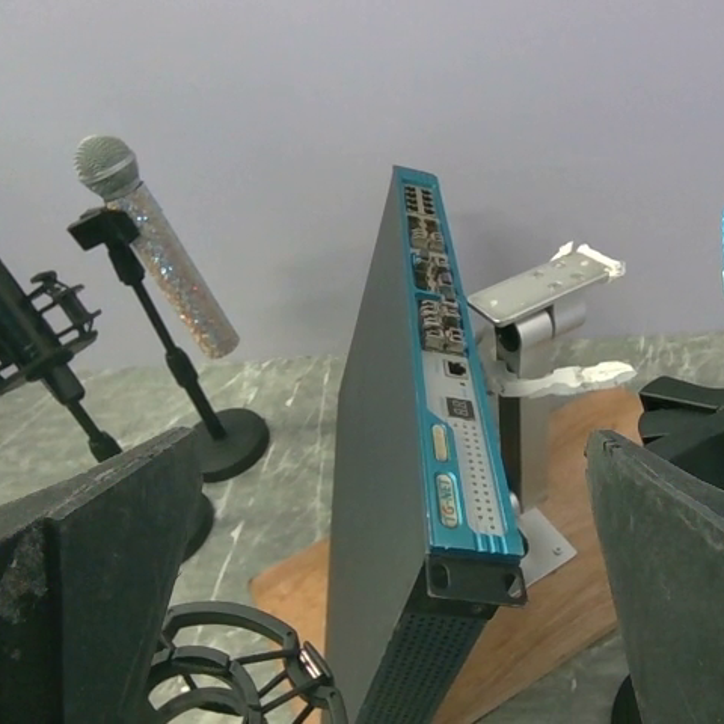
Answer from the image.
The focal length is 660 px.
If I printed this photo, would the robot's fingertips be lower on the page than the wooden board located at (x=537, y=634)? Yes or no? no
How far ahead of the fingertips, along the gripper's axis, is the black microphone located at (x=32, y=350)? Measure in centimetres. approximately 22.5 cm
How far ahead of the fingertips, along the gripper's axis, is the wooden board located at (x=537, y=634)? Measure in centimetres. approximately 8.9 cm
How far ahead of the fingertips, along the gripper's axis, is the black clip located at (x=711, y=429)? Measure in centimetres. approximately 6.5 cm
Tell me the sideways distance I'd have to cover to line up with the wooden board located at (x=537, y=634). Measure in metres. right: 0.105 m
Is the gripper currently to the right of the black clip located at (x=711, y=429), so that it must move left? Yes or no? no
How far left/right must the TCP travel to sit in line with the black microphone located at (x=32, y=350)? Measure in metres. left: 0.271 m
